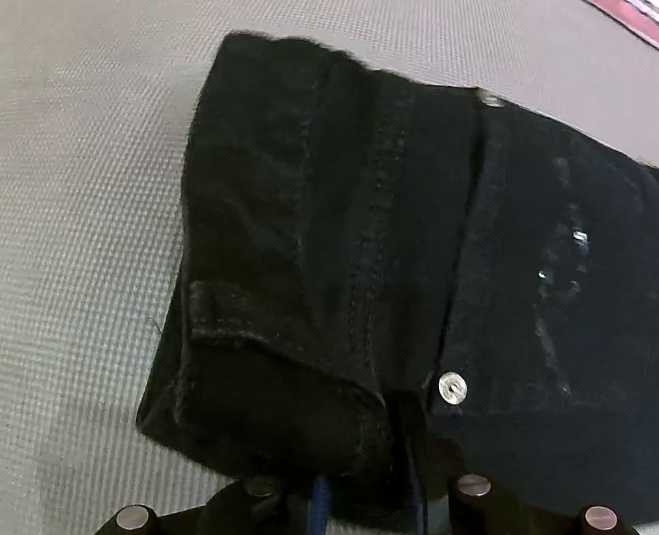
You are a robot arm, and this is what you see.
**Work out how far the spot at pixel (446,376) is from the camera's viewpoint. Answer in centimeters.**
13.0 cm

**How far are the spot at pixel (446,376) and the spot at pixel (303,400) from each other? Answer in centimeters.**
5.9 cm

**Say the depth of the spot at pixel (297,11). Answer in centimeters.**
23.3 cm

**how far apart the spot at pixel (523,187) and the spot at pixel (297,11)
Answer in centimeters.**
18.5 cm

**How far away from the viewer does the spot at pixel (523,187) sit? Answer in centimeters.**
14.7 cm

